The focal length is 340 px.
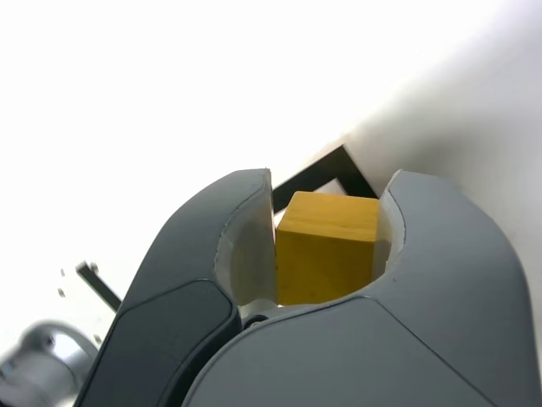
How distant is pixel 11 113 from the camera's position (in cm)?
28.1

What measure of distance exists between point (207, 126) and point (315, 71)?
86 mm

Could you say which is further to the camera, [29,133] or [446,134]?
[29,133]

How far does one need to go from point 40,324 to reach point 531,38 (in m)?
0.502

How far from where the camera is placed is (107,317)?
35.6cm

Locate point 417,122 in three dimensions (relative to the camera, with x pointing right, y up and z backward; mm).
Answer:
(95, 52, -218)

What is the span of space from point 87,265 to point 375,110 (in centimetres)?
30.0

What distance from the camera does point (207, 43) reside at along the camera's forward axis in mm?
226

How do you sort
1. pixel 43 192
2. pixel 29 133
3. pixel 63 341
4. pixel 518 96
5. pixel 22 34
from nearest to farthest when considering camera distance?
pixel 518 96, pixel 22 34, pixel 29 133, pixel 43 192, pixel 63 341

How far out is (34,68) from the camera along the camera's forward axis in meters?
0.260

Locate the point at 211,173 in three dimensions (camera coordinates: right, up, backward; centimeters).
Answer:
(-4.7, 2.3, -26.4)

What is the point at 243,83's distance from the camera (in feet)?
0.760

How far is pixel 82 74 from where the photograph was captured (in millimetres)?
253

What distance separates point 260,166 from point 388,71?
4.20 inches

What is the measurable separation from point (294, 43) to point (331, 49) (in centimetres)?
2.4

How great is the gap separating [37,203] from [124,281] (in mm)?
109

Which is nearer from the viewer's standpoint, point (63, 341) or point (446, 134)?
point (446, 134)

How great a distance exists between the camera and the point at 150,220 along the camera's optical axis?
294 mm

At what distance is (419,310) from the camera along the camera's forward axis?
0.060 m

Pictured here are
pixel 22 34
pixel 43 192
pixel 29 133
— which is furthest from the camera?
pixel 43 192

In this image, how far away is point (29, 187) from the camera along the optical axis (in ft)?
1.013

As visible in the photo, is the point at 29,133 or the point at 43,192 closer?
the point at 29,133

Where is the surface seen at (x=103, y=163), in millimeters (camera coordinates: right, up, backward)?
(-140, 33, -281)
